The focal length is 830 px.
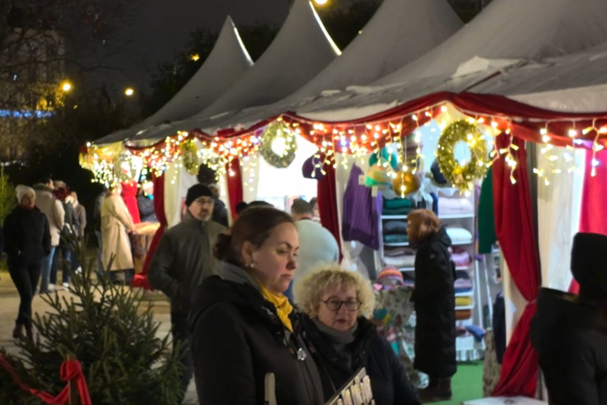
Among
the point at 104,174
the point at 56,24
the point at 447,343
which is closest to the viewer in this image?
the point at 447,343

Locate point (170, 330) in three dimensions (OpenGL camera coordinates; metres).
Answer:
(-0.82, -0.79, -5.14)

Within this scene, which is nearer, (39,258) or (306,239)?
(306,239)

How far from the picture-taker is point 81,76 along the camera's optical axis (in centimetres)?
2755

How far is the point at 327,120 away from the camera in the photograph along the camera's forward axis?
25.2 ft

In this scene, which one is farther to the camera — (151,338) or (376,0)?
(376,0)

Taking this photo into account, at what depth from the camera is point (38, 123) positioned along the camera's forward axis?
28.4 m

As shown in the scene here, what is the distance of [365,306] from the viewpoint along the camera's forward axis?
3.58m

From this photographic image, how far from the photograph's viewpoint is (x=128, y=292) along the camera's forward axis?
480 centimetres

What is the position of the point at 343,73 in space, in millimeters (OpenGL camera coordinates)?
(475, 1527, -9794)

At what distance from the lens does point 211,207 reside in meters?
6.88

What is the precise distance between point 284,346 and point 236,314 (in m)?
0.20

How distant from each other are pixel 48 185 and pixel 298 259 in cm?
784

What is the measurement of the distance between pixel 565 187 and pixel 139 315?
9.96 feet

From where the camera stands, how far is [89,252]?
20.3 meters

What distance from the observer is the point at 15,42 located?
840 inches

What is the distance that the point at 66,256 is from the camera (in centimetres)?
1601

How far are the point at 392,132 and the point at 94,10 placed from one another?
15.3m

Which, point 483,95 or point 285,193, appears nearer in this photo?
point 483,95

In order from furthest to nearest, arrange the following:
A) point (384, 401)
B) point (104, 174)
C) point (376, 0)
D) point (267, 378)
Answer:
point (376, 0) > point (104, 174) > point (384, 401) > point (267, 378)

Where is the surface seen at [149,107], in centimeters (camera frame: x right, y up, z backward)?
(-703, 434, -3795)

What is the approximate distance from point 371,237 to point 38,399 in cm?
467

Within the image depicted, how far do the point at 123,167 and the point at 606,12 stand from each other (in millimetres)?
10123
